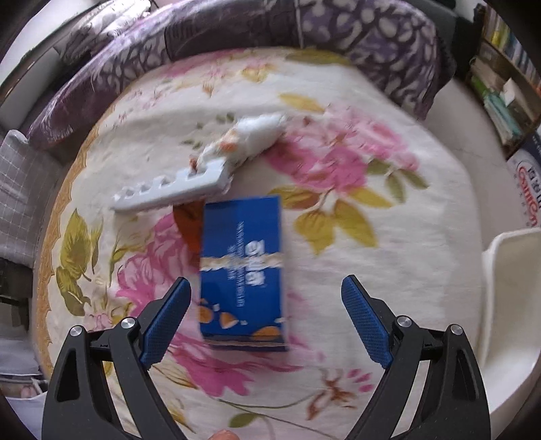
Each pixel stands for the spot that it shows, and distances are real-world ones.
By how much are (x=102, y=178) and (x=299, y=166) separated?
0.250 m

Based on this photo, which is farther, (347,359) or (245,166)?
(245,166)

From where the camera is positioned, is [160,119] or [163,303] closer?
[163,303]

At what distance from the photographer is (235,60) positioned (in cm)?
23.8

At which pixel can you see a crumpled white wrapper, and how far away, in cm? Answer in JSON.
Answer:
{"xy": [250, 136], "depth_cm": 14.8}

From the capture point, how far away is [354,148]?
159 mm

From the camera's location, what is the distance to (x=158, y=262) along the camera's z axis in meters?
0.159

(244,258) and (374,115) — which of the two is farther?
(374,115)

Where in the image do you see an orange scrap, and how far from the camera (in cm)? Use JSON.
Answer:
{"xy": [189, 226], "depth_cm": 14.7}

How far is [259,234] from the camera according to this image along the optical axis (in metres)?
0.132

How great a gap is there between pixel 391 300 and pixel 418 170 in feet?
0.373

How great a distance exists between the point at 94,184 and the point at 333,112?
31.0cm

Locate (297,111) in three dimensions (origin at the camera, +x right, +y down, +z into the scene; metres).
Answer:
(0.030, -0.108, 0.178)

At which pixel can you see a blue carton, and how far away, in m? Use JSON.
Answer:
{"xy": [242, 281], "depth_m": 0.124}

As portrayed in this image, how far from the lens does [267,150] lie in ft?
0.566

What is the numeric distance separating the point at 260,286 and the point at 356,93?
22.6 centimetres

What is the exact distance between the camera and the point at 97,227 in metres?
0.186

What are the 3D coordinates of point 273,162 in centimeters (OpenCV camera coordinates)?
(0.6, -5.2, 16.8)

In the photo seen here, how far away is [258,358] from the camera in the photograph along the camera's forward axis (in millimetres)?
123

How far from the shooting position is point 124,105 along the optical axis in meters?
0.258

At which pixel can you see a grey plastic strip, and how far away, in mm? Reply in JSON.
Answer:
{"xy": [176, 194], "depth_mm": 139}
